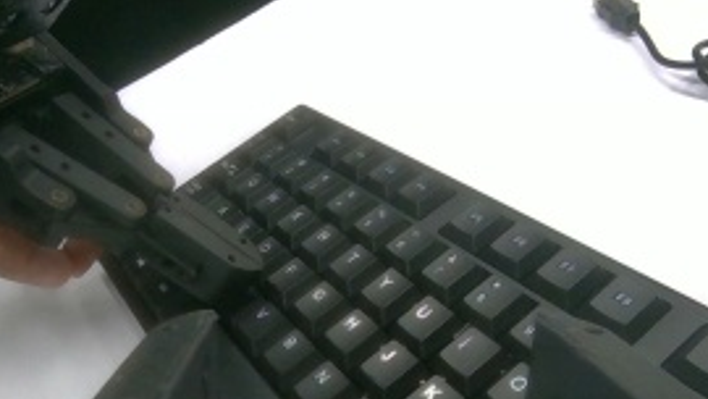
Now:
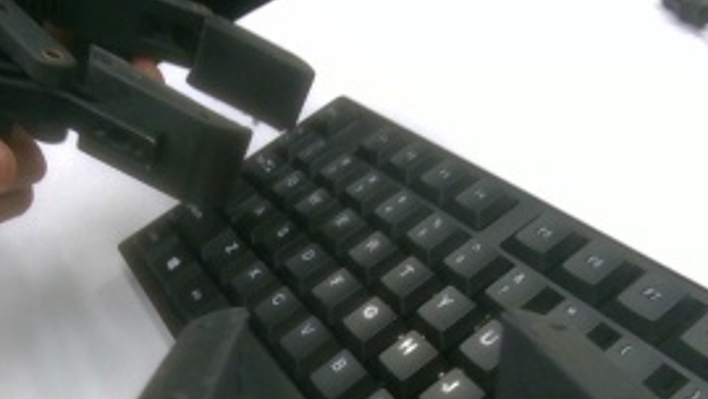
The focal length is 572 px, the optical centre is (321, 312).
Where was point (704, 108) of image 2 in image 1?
[629, 106]
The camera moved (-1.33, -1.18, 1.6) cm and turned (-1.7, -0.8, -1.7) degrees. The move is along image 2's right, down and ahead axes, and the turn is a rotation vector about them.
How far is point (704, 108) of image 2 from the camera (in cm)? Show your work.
Match in image 1: (629, 106)
Lens distortion: small
Without the rotation = (629, 106) rotated by (1.7, 0.8, 1.7) degrees = (649, 94)
Disparity in x = 649 − 704 = -55 px
Pixels from centre = 649 − 321 = 328 px
Depth = (focal length × move right − pixels from centre × move ahead) ÷ disparity = (572 × (-1.33) − 328 × 1.6) ÷ (-55) = (-760.76 − 524.8) ÷ (-55) = -1285.56 ÷ (-55) = 23.4 cm
